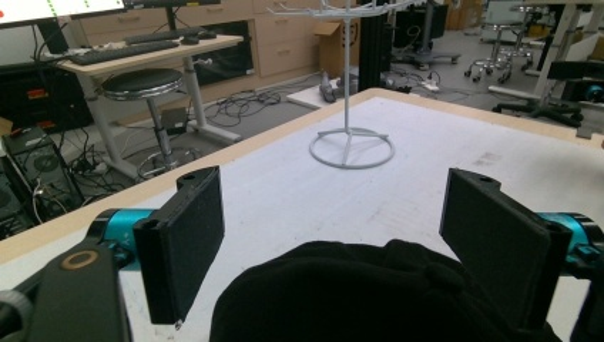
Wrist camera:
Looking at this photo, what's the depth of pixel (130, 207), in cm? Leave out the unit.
40.5
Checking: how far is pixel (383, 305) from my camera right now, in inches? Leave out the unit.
6.2
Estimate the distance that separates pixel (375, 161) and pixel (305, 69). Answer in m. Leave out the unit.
3.006
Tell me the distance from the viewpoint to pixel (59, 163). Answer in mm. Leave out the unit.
1385
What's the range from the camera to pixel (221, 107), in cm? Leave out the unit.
261.5
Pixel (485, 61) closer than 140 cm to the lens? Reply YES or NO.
NO
